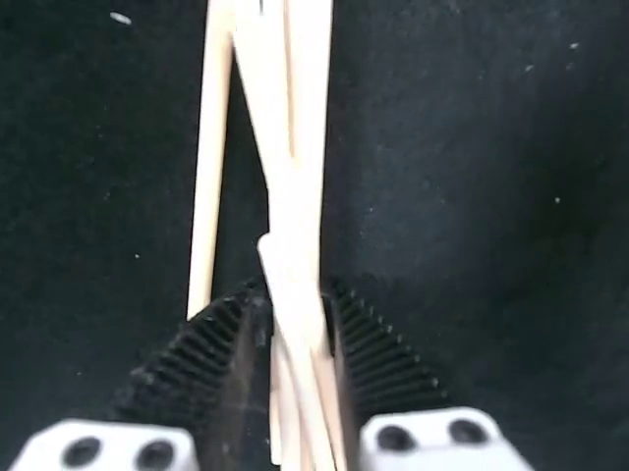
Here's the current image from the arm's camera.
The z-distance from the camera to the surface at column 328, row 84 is 102 mm.
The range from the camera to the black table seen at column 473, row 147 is 109 mm.
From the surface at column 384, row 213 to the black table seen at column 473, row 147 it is 27 mm.
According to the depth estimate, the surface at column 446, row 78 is 103 mm from the camera.
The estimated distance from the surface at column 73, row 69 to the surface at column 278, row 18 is 48 mm.
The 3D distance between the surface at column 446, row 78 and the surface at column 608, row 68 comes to 38 mm.
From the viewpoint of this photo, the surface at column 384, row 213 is 115 mm away.
